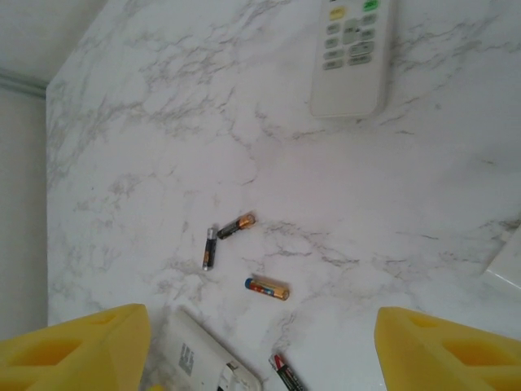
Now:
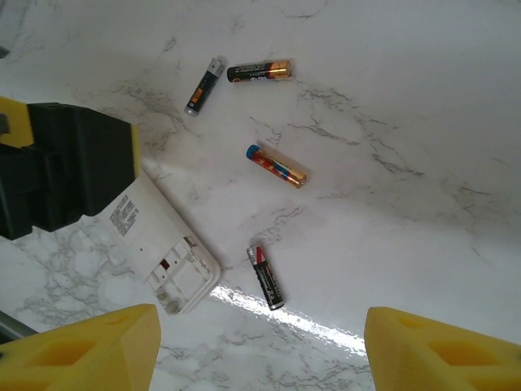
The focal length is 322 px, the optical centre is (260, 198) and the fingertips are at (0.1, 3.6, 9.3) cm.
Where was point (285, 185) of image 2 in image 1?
[277, 301]
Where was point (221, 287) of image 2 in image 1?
out of view
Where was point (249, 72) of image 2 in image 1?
[229, 230]
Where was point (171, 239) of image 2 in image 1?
[219, 368]
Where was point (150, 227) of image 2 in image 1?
[203, 363]
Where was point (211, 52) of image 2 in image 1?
[208, 223]
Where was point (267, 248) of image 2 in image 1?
[284, 354]
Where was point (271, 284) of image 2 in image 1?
[293, 384]
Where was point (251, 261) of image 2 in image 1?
[274, 368]
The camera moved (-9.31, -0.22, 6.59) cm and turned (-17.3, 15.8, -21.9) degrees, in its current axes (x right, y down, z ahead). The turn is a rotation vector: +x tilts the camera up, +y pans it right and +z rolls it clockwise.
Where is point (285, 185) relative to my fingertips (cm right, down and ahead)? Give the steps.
In image 1: (277, 301)
Lens distortion: small
Corrected for the turn = (277, 301) rotated by (17.3, -15.8, 21.9) degrees = (168, 186)
Disparity in x = 168 - 285 = -117 px
Pixels from centre = 168 - 260 = -92 px
Depth = (focal length * move right - pixels from centre * move ahead) / disparity = (322 * (-9.31) - (-92) * 6.59) / (-117) = (-2997.82 - (-606.28)) / (-117) = -2391.54 / (-117) = 20.4 cm
Right of the camera = (x - centre x) * depth / focal length = (285 - 260) * 20.4 / 322 = 1.6 cm
Down from the camera = (y - centre y) * depth / focal length = (185 - 198) * 20.4 / 322 = -0.8 cm
Offset = (right, down, depth) - fingertips = (1.6, -0.8, 20.4) - (0.1, 3.6, 9.3) = (1.5, -4.4, 11.1) cm
Between the fingers? no
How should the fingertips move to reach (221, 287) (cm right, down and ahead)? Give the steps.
In image 1: out of view, so can't triangulate
Depth by eye ~ 22.6 cm
Right of the camera = (x - centre x) * depth / focal length = (221 - 260) * 22.6 / 322 = -2.7 cm
Down from the camera = (y - centre y) * depth / focal length = (287 - 198) * 22.6 / 322 = 6.2 cm
Offset = (right, down, depth) - fingertips = (-2.7, 6.2, 22.6) - (0.1, 3.6, 9.3) = (-2.8, 2.6, 13.3) cm
Between the fingers? no
